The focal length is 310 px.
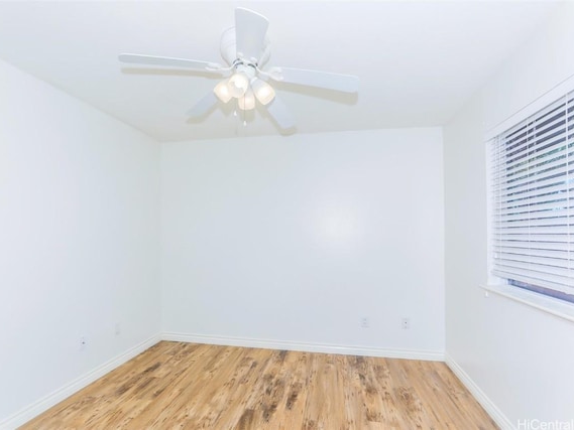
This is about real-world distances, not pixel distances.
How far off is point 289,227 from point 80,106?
228cm

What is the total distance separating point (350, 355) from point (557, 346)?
2.01 meters

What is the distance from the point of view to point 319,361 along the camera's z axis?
10.3ft

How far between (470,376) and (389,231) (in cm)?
143

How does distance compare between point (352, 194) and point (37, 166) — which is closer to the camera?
point (37, 166)

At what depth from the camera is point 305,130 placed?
3.36m

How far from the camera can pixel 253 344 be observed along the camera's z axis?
349 centimetres

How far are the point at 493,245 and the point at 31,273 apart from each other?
3.36m

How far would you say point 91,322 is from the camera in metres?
2.66

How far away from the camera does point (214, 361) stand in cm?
312

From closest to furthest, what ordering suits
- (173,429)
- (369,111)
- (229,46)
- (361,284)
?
(229,46) → (173,429) → (369,111) → (361,284)

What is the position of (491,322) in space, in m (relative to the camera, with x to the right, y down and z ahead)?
(1.48, 0.78, 2.27)

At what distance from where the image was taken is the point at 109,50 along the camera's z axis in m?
1.85

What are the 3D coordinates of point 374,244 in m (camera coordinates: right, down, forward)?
(0.94, 0.31, 3.34)

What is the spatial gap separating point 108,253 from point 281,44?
7.93ft

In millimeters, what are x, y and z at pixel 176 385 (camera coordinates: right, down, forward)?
(-965, 1478, 2630)

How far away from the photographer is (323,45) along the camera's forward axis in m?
1.81

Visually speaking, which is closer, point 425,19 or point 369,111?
point 425,19

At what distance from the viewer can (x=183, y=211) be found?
3712mm

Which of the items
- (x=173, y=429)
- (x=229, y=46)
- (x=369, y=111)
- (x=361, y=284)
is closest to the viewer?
(x=229, y=46)

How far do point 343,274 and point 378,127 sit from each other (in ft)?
5.33

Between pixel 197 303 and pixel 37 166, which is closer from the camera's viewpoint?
pixel 37 166

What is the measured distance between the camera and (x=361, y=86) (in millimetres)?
2340
